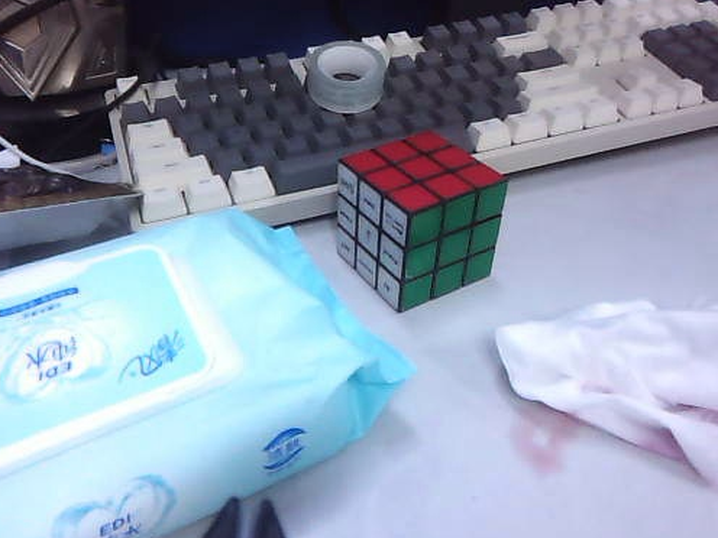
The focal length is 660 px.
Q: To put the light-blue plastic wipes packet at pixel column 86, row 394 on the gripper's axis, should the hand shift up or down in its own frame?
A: It's down.
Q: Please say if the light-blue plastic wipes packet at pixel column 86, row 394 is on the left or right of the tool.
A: Going by the photo, left.
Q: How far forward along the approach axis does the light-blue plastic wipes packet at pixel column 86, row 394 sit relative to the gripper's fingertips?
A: 0.091 meters from the fingertips.
